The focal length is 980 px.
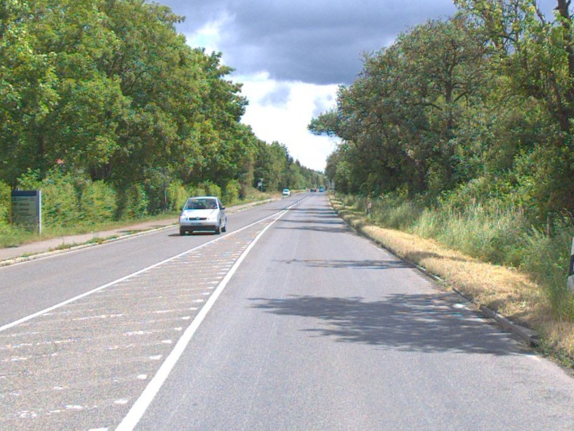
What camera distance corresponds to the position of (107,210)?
51446 millimetres

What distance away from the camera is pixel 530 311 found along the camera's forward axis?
40.1ft

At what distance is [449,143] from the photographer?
43775mm

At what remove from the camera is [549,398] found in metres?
7.61

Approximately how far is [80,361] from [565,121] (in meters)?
15.7

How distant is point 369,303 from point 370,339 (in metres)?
3.67

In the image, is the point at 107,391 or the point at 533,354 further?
the point at 533,354

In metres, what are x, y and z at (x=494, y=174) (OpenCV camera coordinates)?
(7.12, -1.33, 33.49)

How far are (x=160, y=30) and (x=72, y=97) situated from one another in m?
14.1

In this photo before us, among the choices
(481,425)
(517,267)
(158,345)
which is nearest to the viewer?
(481,425)

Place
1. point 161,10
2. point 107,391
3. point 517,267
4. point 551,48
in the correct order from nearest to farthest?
point 107,391 < point 517,267 < point 551,48 < point 161,10

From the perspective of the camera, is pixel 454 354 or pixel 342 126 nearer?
pixel 454 354

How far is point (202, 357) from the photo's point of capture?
31.0 ft

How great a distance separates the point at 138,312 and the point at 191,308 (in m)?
0.77

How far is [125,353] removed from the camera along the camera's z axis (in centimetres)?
961

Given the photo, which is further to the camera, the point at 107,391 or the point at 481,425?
the point at 107,391

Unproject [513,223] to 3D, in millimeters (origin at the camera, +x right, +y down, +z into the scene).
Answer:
(5800, 185, 24983)

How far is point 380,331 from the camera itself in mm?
11397

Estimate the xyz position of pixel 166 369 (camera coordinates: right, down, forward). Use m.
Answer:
(-1.06, 1.29, 8.76)

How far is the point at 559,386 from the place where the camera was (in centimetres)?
813

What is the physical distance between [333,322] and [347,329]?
652 millimetres

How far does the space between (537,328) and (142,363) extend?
181 inches

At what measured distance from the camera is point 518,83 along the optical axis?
22.0m
